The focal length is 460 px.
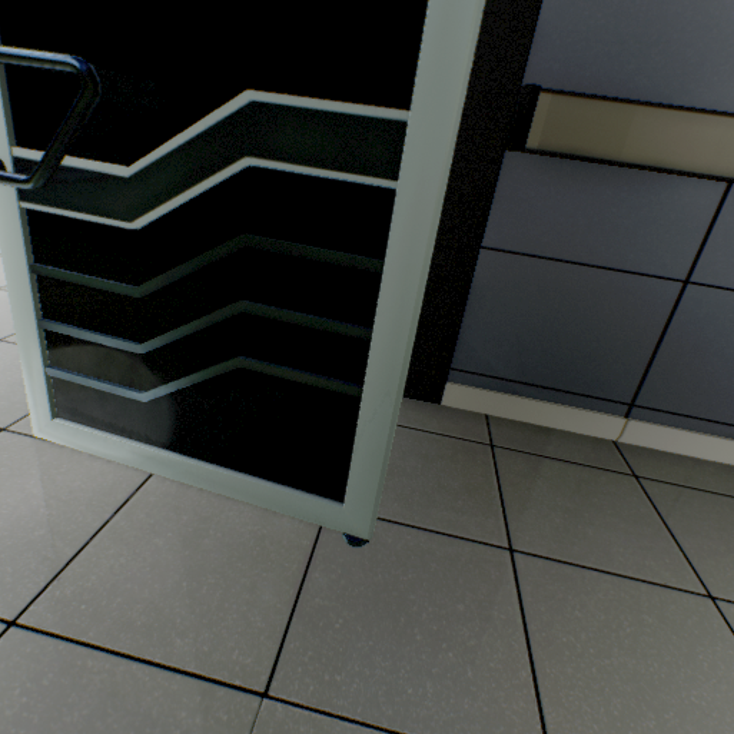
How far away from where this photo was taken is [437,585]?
109cm

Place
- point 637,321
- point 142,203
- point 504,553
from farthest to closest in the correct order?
point 637,321, point 504,553, point 142,203

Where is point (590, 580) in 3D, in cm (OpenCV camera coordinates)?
(56, 54, 118)

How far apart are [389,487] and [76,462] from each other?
35.3 inches

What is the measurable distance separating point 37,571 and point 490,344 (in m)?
1.54

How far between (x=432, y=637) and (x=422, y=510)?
15.0 inches

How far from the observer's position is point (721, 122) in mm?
1369

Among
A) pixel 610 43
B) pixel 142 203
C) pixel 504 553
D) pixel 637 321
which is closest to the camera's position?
pixel 142 203

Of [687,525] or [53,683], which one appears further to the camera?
[687,525]

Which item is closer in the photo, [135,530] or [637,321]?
[135,530]

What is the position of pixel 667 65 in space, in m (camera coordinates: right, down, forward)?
(0.89, -0.90, 1.38)

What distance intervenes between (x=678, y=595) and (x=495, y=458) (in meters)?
0.60

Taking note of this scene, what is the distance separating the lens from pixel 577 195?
155 centimetres

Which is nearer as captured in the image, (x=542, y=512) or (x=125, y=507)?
(x=125, y=507)

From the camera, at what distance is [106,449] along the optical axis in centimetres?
126

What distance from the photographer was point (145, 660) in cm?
83

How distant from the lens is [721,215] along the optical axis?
1517 mm

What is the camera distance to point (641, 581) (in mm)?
1206

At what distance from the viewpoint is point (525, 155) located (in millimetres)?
1524

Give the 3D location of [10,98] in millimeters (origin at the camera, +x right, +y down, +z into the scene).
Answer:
(-767, -578, 951)

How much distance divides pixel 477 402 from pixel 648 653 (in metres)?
1.00

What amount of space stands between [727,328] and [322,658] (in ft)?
5.59

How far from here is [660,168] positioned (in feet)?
4.71
